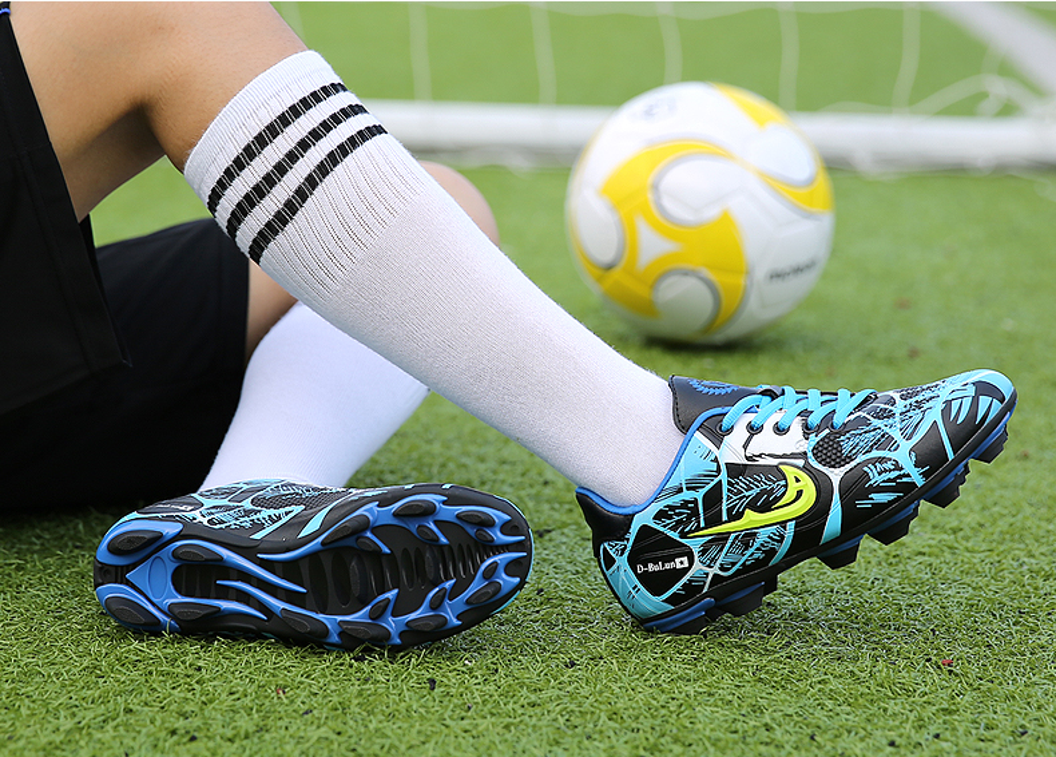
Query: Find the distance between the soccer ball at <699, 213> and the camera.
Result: The soccer ball at <699, 213> sits about 61.4 inches away.
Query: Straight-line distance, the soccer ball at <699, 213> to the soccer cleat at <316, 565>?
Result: ~31.8 inches
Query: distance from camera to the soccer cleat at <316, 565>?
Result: I'd say 33.3 inches.
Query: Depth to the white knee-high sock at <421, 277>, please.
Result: About 33.5 inches.
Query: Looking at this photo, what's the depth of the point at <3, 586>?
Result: Roughly 38.1 inches from the viewpoint.
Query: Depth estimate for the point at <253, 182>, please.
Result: Approximately 33.3 inches.
